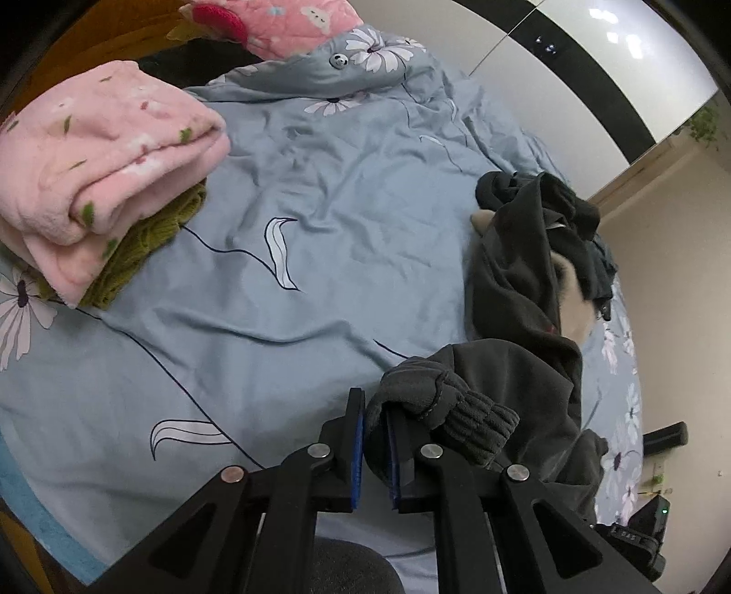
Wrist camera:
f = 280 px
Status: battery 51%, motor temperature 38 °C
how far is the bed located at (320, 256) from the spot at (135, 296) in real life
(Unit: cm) 19.6 centimetres
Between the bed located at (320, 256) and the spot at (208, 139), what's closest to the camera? the spot at (208, 139)
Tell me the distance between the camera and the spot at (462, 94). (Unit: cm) 52.8 centimetres
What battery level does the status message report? The battery level is reported as 51%.
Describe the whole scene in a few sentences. A black two-fingered gripper is held over a grey-blue sheet patterned with white flowers and leaves. A rumpled dark grey garment lies by the gripper's fingers, and a folded pink fleecy fabric sits on top of a green one on the left. A glossy white panel with a black stripe stands at the far side, next to a plain wall.
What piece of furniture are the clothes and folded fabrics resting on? Bed
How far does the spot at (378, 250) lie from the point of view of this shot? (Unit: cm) 32.7 centimetres
